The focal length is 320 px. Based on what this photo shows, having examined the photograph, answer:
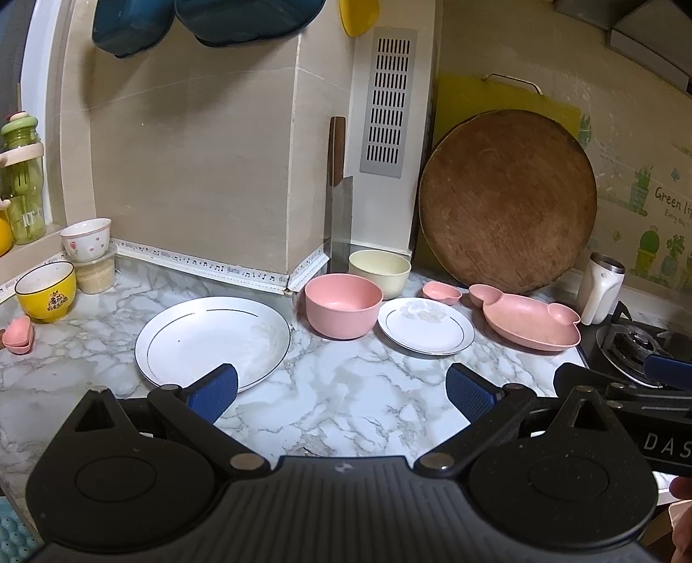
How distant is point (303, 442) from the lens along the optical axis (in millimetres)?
296

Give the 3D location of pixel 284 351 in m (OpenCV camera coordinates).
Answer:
(-0.074, 0.082, 0.406)

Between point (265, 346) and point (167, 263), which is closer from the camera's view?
point (265, 346)

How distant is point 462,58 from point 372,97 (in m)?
0.258

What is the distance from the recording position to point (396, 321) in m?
0.505

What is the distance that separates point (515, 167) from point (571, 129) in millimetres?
216

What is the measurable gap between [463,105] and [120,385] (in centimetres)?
76.7

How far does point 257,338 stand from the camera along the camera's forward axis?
0.441 m

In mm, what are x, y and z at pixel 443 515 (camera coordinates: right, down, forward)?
(17, 39, 43)

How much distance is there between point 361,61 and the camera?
50.2cm

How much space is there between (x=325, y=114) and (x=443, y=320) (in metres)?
0.379

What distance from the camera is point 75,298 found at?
0.466 metres

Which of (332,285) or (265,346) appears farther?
(332,285)

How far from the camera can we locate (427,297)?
556mm

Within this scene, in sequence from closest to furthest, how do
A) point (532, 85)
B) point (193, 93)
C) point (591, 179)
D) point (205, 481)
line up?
1. point (205, 481)
2. point (193, 93)
3. point (591, 179)
4. point (532, 85)

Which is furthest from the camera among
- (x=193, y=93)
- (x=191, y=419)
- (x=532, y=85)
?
(x=532, y=85)

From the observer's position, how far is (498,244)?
57.7 cm

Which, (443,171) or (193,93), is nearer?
(193,93)

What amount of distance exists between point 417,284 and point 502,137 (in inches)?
13.12

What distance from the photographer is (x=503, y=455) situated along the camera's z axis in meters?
0.057

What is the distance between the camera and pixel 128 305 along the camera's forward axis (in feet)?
1.550

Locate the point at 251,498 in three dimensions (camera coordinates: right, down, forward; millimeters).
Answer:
(-16, 38, 48)

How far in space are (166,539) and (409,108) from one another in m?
0.628
